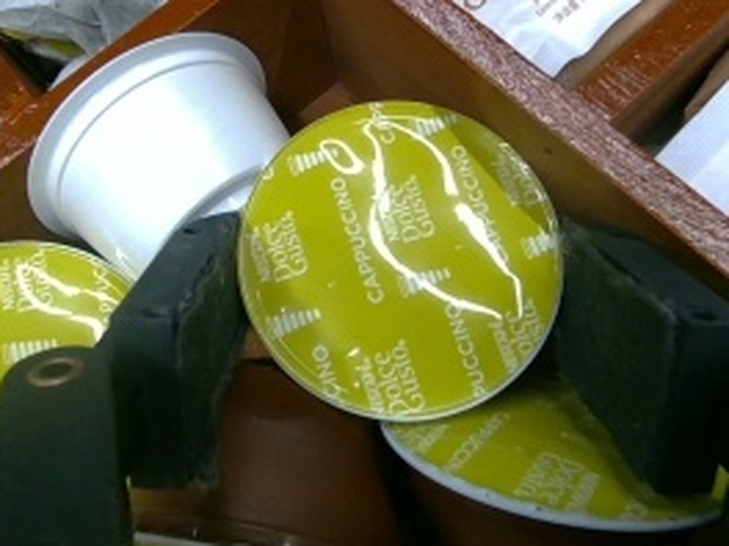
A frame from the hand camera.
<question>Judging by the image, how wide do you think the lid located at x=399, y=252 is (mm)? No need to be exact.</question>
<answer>approx. 44 mm</answer>
